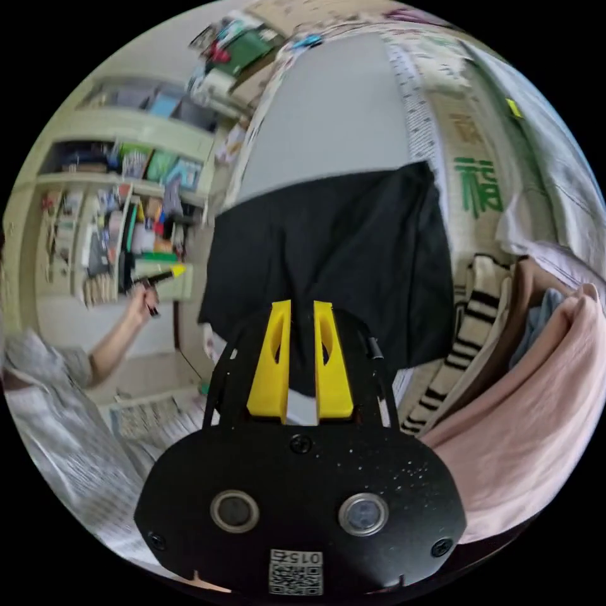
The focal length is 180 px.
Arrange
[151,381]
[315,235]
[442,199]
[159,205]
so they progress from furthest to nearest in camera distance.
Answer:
[151,381] → [159,205] → [315,235] → [442,199]

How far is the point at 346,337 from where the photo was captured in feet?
0.292

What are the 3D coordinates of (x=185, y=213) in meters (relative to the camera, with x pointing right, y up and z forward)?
(-1.200, 0.964, 1.420)

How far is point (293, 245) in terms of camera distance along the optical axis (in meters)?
0.294

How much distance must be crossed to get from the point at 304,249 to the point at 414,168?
0.706 ft

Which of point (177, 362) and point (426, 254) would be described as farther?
point (177, 362)

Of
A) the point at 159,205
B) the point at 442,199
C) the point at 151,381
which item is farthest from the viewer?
the point at 151,381

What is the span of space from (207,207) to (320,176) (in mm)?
1870

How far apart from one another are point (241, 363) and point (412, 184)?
0.286 meters

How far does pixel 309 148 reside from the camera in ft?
0.915

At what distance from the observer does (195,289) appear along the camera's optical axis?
1928mm

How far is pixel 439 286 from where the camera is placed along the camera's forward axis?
0.180 metres

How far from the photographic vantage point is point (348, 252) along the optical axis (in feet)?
0.775

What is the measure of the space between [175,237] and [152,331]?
4.766 ft

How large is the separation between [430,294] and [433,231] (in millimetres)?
80

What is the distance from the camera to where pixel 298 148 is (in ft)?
0.962

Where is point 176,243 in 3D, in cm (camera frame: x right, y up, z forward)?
(-165.0, 83.7, 186.4)

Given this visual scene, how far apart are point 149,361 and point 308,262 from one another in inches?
122.57

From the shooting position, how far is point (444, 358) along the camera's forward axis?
18.7 centimetres

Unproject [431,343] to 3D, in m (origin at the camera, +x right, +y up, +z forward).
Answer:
(0.159, -0.043, 0.186)

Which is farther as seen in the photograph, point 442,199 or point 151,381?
point 151,381

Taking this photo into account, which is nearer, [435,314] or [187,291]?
[435,314]

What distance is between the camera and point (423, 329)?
0.192m
